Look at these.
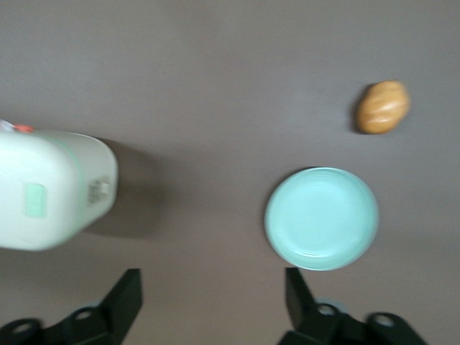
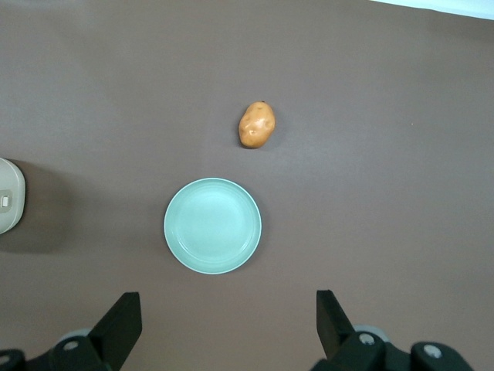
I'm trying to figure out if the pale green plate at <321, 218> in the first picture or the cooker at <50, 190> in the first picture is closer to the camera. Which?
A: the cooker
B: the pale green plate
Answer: A
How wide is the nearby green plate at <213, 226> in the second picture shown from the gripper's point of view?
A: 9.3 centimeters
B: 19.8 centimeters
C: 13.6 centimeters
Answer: B
